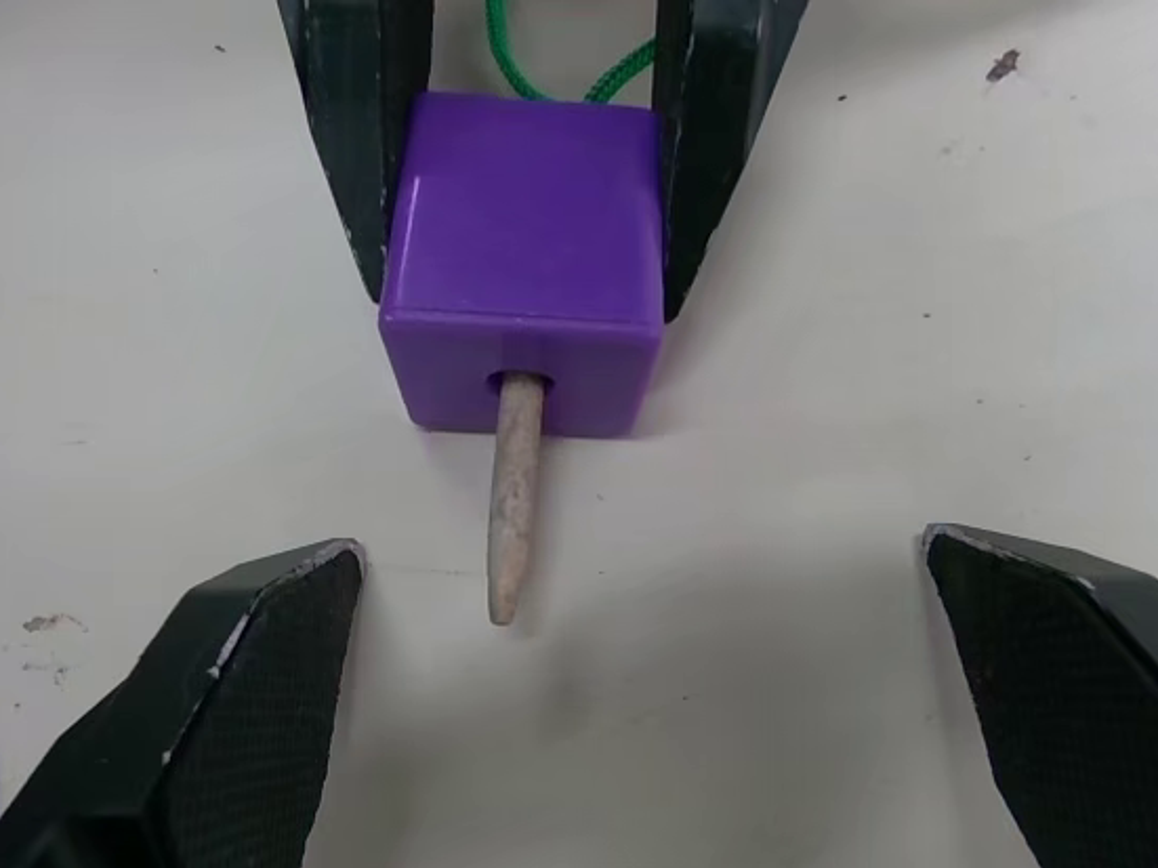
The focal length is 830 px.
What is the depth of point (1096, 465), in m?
0.10
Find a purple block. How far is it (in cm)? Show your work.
Location: (526, 253)
Endpoints: (389, 259), (660, 272)
Size in pixels = sqrt((660 - 389)**2 + (272 - 259)**2) = 271 px
Physical size ~ 2.8 cm
Depth = focal length * physical size / size in pixels = 830 * 2.8 / 271 = 8.6 cm
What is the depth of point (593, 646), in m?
0.10
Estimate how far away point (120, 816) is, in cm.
5.4
